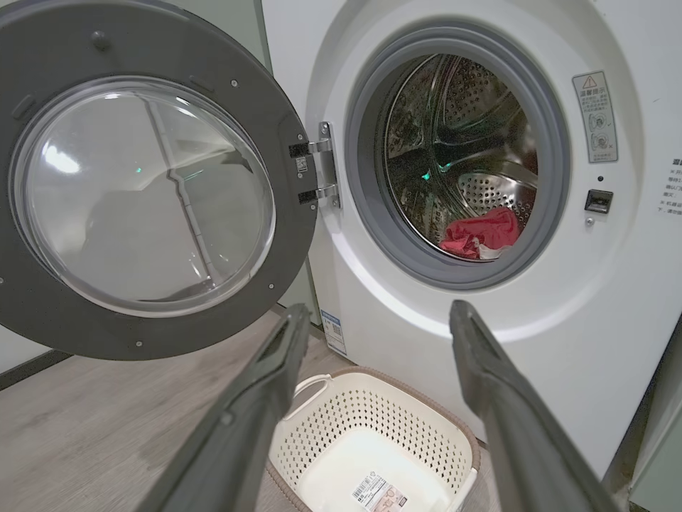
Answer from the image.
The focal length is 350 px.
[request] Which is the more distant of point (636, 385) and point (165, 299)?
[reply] point (165, 299)
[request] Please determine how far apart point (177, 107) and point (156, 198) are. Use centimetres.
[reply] 11.5
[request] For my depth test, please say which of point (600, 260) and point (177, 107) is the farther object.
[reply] point (177, 107)
